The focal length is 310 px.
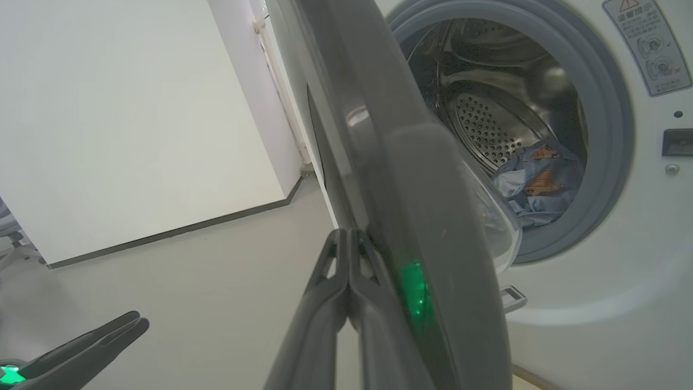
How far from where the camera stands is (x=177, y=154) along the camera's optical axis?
71.28 inches

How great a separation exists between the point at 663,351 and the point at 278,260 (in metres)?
1.18

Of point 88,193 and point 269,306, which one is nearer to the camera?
point 269,306

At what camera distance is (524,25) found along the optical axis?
0.29m

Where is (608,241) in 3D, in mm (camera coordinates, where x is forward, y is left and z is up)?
(311, -264, -47)

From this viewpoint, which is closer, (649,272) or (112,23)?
(649,272)

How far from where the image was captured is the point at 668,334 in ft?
0.93

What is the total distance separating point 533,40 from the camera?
0.30 metres

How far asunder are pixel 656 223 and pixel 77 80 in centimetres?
252.3

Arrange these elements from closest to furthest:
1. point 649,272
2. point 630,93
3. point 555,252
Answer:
point 630,93, point 649,272, point 555,252

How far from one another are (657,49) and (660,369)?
12.17 inches

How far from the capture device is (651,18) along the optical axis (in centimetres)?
22.6

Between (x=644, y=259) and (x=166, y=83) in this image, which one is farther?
(x=166, y=83)

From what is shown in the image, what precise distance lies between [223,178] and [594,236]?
1.79 meters

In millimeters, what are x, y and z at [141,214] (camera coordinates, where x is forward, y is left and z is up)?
(1883, 1297, -120)

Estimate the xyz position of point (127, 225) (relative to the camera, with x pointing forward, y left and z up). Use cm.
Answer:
(191.9, 141.9, -19.6)

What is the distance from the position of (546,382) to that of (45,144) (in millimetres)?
2714

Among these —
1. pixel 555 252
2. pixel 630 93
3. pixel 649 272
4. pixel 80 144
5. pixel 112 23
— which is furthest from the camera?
pixel 80 144

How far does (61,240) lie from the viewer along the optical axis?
75.35 inches

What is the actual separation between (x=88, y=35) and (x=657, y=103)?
7.865 feet

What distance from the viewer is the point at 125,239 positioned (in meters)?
1.94

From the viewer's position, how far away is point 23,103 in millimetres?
1726

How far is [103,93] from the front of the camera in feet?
5.90
